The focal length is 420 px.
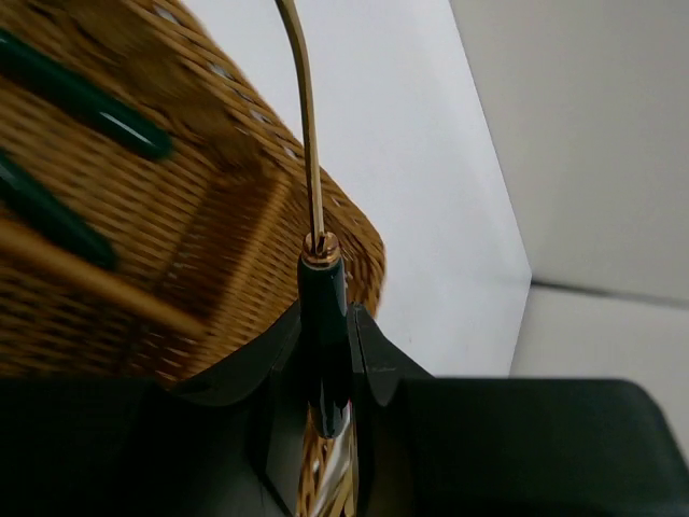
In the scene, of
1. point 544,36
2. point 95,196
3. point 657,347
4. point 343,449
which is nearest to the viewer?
point 95,196

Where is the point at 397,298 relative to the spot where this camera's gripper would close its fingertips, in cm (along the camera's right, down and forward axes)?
(6.2, 2.2, 29.9)

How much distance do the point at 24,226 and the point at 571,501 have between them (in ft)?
0.66

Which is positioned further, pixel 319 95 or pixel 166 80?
pixel 319 95

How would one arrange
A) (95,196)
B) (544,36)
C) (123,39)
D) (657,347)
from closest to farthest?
1. (123,39)
2. (95,196)
3. (544,36)
4. (657,347)

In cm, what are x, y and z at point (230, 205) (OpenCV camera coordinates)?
(-6.0, -3.0, 22.3)

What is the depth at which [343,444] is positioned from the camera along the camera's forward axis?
1.276ft

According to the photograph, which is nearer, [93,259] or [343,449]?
[93,259]

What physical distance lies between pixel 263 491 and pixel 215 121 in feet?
0.56

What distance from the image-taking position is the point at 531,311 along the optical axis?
960 millimetres

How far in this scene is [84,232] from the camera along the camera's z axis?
0.18m

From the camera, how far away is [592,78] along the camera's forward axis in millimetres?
493

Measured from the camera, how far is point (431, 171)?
482 millimetres

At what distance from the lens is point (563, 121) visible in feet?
1.85

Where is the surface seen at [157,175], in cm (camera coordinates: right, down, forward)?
(-9.5, -4.5, 21.5)

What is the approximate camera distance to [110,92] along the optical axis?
7.52 inches

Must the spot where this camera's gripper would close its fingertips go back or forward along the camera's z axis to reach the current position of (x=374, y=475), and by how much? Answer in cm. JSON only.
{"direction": "back", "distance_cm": 8.7}

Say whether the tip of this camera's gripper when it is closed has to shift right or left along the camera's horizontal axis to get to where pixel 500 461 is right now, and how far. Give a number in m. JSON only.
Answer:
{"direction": "right", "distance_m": 0.017}

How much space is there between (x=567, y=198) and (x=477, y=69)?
0.29 meters

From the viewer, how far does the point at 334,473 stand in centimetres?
38.0

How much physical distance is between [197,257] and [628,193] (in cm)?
65.5

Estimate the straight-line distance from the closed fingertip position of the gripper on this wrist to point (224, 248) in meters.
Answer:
0.08

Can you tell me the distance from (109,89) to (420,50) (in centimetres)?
33.7

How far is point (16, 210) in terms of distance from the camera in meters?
0.16

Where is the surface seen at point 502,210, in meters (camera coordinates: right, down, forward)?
(0.269, -0.088, 0.722)

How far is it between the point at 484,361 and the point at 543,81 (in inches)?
17.63
